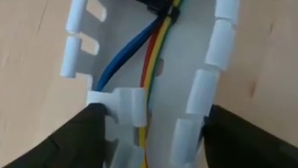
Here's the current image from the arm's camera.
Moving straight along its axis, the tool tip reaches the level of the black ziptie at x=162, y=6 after 1.2 cm.
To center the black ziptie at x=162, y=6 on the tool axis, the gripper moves 0.1 cm to the right and 3.9 cm up.
